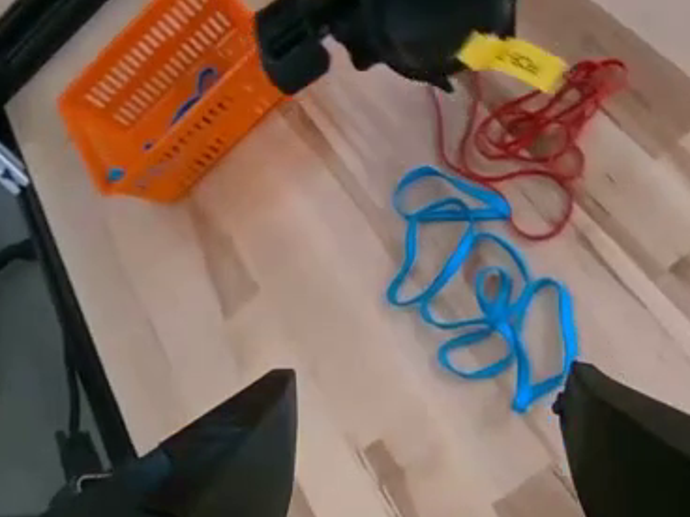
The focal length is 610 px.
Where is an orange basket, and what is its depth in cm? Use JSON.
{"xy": [173, 92], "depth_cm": 47.2}
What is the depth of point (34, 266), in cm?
176.5
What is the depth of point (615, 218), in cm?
32.1
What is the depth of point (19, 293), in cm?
176.8
